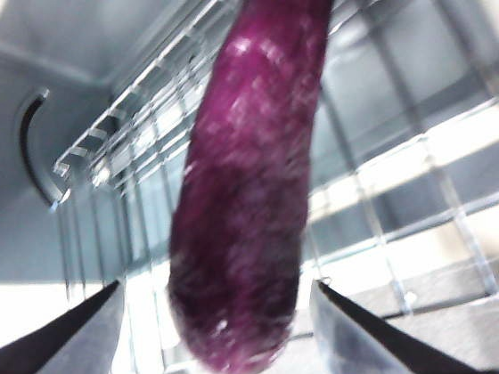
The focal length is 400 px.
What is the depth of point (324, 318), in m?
0.11
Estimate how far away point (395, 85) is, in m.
0.20
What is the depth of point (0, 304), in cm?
23.6
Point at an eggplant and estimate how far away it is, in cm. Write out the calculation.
Pixel: (253, 191)
Opposite edges: (184, 176), (308, 192)
Apparent size = sqrt((308 - 184)**2 + (192 - 176)**2) = 125 px
Actual size ~ 3.8 cm
Depth = focal length * actual size / apparent size = 400 * 3.8 / 125 = 12.2 cm
